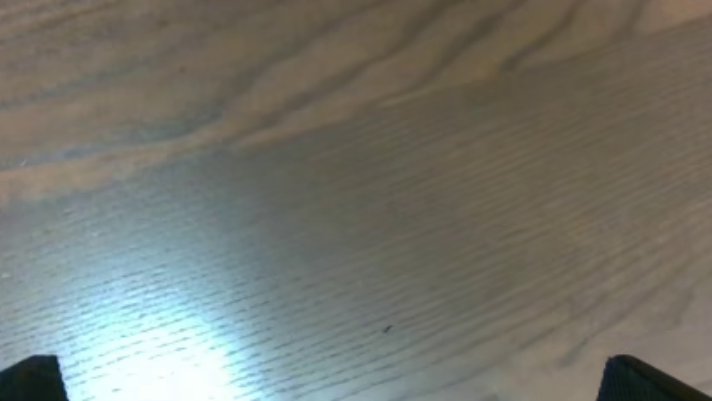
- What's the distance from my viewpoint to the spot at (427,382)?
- Roughly 32.2 cm
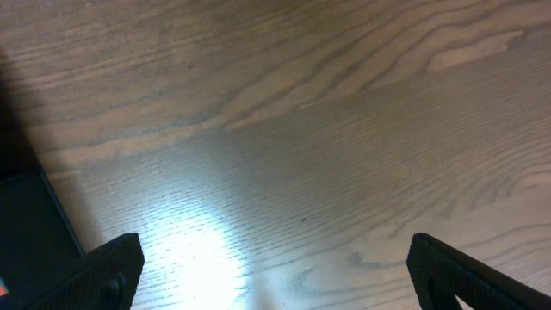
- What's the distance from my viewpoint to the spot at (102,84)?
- Roughly 24.8 cm
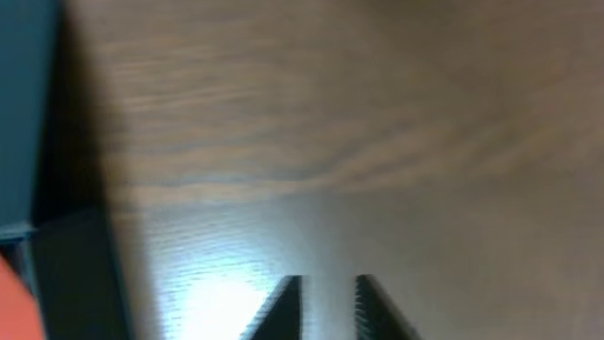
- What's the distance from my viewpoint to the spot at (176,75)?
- Roughly 28.2 cm
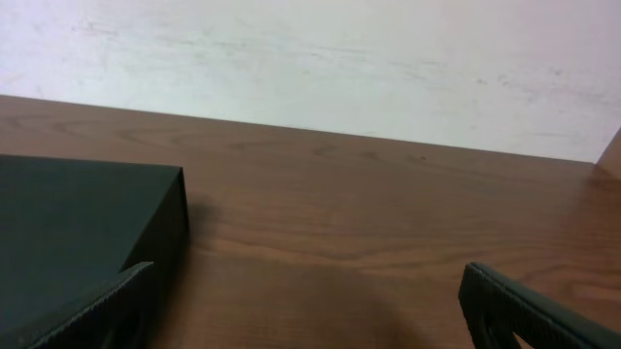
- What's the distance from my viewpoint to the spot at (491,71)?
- Roughly 54.4 cm
